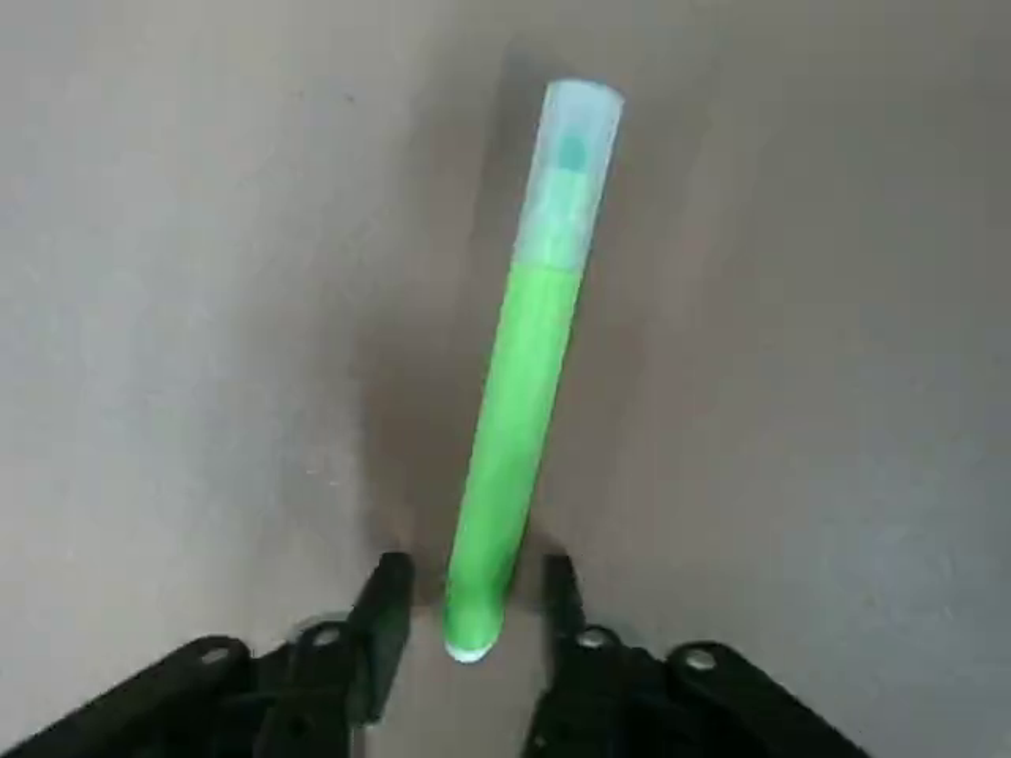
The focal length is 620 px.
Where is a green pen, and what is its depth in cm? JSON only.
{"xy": [580, 111], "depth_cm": 11.8}
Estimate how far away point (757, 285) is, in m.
0.134
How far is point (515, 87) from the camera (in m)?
0.124
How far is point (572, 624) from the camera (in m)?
0.114
